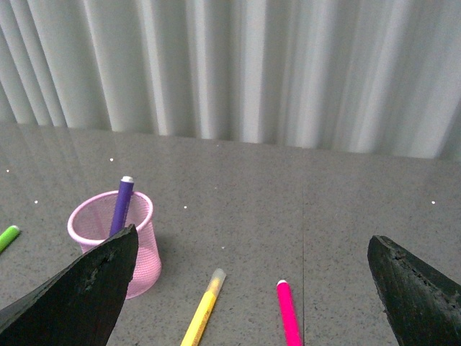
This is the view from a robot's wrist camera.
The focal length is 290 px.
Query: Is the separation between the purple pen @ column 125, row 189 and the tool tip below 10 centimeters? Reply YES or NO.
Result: NO
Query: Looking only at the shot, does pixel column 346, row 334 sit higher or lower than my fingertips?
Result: lower
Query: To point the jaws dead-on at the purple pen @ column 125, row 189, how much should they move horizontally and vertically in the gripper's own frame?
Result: 12.4 centimeters to the left, then 10.1 centimeters down
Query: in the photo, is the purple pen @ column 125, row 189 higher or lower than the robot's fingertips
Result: higher
